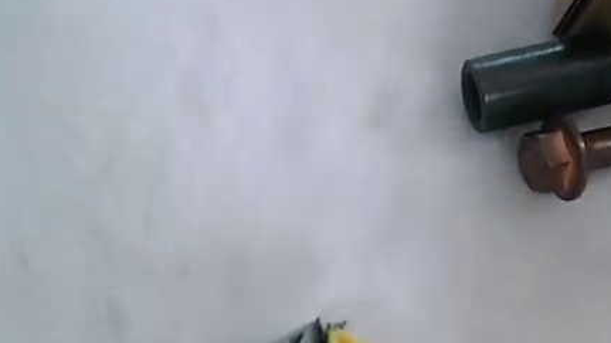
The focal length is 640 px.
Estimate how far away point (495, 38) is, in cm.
16.6
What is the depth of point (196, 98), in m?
0.163
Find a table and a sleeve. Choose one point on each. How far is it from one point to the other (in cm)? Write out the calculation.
Table: pixel (116, 91), depth ≈ 16.3 cm
Sleeve: pixel (543, 85), depth ≈ 14.9 cm
Difference across the image ≈ 10.4 cm
Depth difference = 16.3 − 14.9 = 1.4 cm
Total distance = √(difference across the image² + depth difference²) = √(10.4² + 1.4²) = 10.5 cm
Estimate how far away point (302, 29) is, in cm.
16.7
